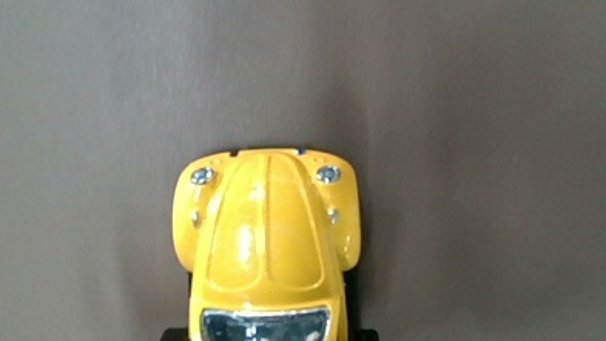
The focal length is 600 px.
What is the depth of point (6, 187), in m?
0.163
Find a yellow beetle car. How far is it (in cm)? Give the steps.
Position in the image: (265, 219)
Edge pixels: (188, 323), (346, 323)
Apparent size = 346 − 188 = 158 px
True size ≈ 3.7 cm
Depth = focal length × true size / apparent size = 600 × 3.7 / 158 = 14.1 cm
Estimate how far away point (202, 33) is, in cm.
15.6
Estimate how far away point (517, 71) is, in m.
0.157
